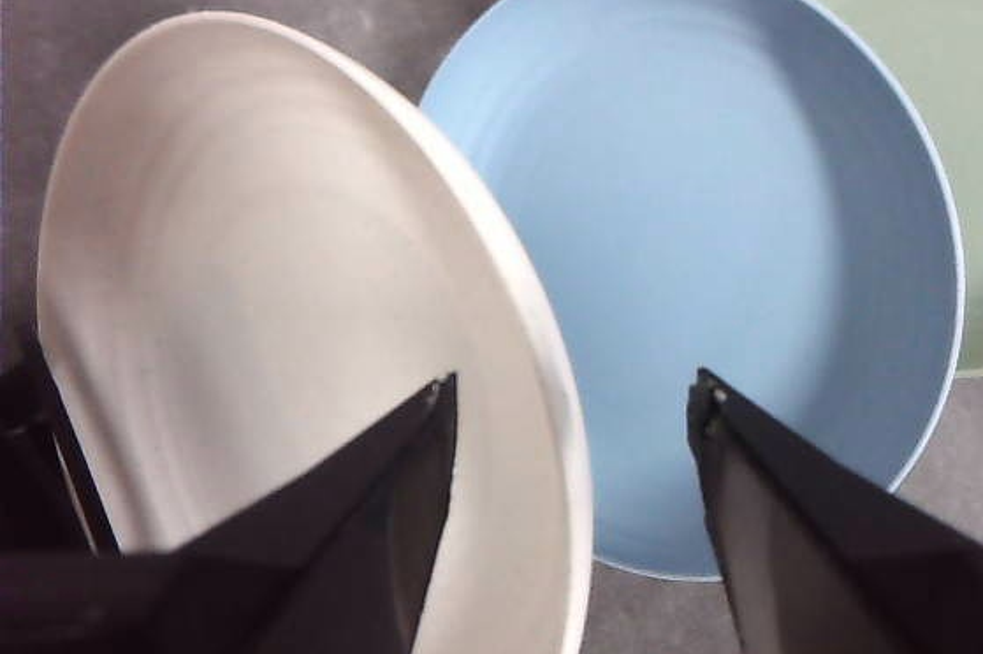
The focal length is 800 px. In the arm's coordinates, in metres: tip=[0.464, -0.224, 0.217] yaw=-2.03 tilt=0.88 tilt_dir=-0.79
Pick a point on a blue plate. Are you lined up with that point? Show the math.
Blue plate: at (704, 218)
Going straight down, the gripper lands at: (575, 398)
Error right in the image: about 0.080 m
Error up in the image: about 0.090 m
Image right, in the arm's axes = (cos(yaw), sin(yaw)) = (cos(-2.03), sin(-2.03)) = (-0.443, -0.896)
Image up, in the arm's axes = (-sin(yaw), cos(yaw)) = (0.896, -0.443)
Move = error right * image right + error up * image up = 0.080 * (-0.443, -0.896) + 0.090 * (0.896, -0.443) = (0.045, -0.112) m
Goal = tip + move = (0.464, -0.224) + (0.045, -0.112) = (0.509, -0.336) m
Length of the move = sqrt(0.045^2 + (-0.112)^2) = 0.121 m
Lined up (within 0.02 m)? 0.121 >= 0.02, so no
